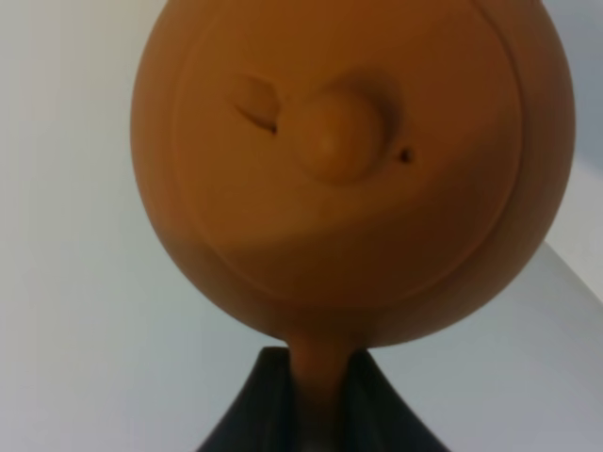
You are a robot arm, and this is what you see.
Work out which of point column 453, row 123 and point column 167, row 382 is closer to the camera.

point column 453, row 123

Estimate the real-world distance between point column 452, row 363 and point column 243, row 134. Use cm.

25.5

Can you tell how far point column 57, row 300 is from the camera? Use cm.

30.5

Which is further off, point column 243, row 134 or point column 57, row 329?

point column 57, row 329

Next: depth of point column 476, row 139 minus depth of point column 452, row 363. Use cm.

-22.1

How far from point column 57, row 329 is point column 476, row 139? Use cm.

27.9

